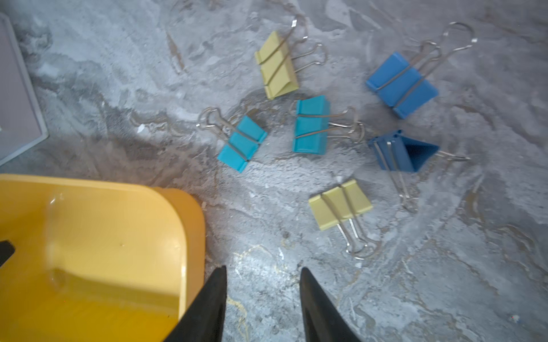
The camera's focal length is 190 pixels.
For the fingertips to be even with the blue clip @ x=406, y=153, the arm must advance 0.076 m.
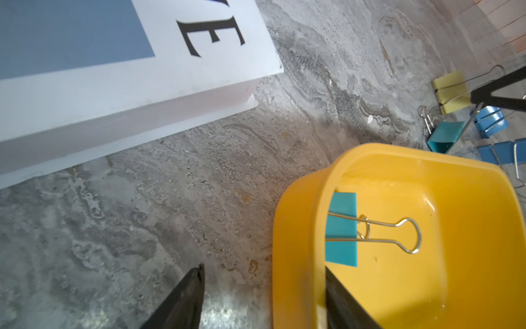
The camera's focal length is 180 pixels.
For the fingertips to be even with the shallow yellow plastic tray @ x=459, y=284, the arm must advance 0.056 m.
